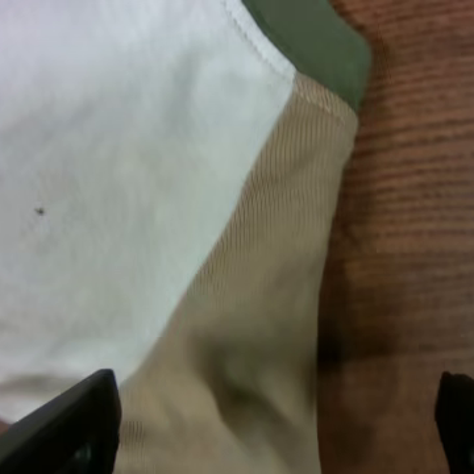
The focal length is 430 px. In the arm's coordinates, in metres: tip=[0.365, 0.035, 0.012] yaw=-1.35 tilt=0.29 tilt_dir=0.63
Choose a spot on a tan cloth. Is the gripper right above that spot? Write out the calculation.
Tan cloth: at (220, 393)
Spot straight below the gripper: (297, 351)
Gap right in the picture ≈ -0.021 m
Gap up in the picture ≈ -0.013 m
Picture right, in the arm's axes = (cos(yaw), sin(yaw)) = (cos(-1.35), sin(-1.35)) = (0.219, -0.976)
Picture up, in the arm's axes = (-sin(yaw), cos(yaw)) = (0.976, 0.219)
Move = gap right × picture right + gap up × picture up = -0.021 × (0.219, -0.976) + (-0.013) × (0.976, 0.219) = (-0.017, 0.018) m
Target = tip + move = (0.365, 0.035) + (-0.017, 0.018) = (0.348, 0.053) m
Distance to move = √((-0.017)² + 0.018²) = 0.025 m
Lined up (within 0.02 m)? 0.025 ≥ 0.02, so no
